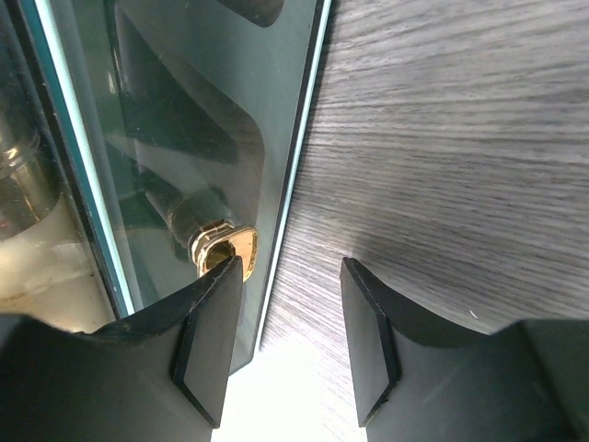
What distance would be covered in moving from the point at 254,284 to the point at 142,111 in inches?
5.13

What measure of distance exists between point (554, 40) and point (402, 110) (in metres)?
0.04

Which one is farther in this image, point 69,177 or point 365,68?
point 365,68

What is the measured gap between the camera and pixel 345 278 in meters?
0.13

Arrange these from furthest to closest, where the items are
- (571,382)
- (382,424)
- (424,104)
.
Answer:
(424,104) > (382,424) > (571,382)

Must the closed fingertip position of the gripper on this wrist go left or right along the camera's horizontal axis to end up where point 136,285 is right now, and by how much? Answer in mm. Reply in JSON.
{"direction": "left", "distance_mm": 56}

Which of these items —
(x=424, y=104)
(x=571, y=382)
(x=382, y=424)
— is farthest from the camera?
(x=424, y=104)

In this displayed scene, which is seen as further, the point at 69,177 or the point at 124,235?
the point at 124,235

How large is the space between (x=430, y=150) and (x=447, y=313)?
57mm

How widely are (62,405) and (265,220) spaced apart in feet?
0.45

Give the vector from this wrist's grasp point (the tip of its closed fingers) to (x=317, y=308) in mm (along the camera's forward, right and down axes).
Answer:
(42, 14, 29)

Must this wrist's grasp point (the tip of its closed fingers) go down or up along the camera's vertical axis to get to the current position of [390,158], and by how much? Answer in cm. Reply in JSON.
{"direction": "up", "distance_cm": 3.9}

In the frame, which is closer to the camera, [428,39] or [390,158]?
[428,39]

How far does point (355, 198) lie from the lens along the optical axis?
13.9cm

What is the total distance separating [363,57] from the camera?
114 mm

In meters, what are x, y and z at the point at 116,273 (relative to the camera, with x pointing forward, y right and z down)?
(0.122, -0.061, 0.018)

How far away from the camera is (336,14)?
0.379ft

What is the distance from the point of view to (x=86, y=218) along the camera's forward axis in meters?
0.10

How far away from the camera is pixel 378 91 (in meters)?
0.11

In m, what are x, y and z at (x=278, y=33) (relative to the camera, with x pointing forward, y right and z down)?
(0.116, -0.006, -0.061)

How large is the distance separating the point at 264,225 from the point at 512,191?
11.2 centimetres

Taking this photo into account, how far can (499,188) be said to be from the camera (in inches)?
3.74

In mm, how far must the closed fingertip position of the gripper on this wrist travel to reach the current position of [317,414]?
146

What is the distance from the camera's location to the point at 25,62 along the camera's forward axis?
0.07 metres

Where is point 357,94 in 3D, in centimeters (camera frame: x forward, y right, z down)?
(12.1, 2.1, -4.2)

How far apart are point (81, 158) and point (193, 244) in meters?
0.06

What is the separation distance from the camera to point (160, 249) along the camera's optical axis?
0.13 metres
